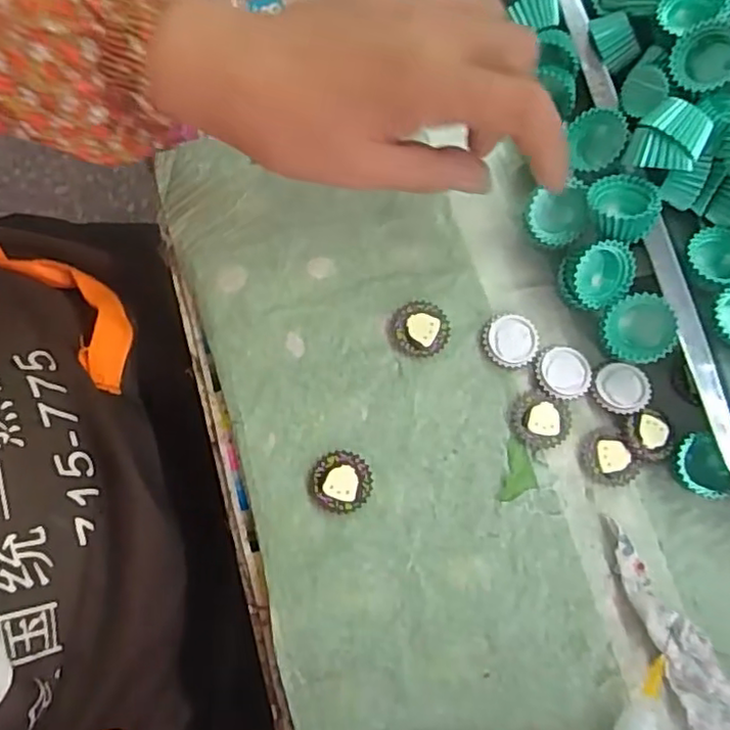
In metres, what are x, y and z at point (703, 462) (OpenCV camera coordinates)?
(0.166, 0.048, 0.323)

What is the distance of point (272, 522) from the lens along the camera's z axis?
0.310 meters

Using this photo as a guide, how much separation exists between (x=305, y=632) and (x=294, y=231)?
0.194m

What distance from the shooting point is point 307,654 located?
0.969 ft

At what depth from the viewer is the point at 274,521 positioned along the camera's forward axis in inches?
12.19

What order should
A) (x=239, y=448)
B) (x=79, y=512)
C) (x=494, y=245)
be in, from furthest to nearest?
(x=494, y=245) → (x=239, y=448) → (x=79, y=512)

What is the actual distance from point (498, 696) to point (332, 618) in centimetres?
8.2

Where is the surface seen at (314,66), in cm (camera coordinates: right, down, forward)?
(-2.0, -11.6, 25.7)

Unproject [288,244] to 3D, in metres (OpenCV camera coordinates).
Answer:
(-0.039, -0.061, 0.338)

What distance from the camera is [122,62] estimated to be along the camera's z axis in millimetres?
263

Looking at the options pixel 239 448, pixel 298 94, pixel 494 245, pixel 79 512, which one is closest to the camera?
pixel 298 94

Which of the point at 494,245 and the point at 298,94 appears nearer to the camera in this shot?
the point at 298,94

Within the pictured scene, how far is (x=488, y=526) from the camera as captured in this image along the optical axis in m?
0.314

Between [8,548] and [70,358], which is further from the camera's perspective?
[70,358]

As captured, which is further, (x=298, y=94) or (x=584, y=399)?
(x=584, y=399)

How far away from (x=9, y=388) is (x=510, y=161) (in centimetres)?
27.5

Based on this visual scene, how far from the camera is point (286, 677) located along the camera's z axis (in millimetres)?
292

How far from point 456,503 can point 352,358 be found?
0.087 m

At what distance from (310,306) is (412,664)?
0.574 feet

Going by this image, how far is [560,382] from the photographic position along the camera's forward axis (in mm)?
326

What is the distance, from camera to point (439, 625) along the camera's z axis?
0.302 meters

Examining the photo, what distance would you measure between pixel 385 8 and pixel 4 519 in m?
0.254

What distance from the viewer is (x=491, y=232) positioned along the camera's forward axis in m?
0.349
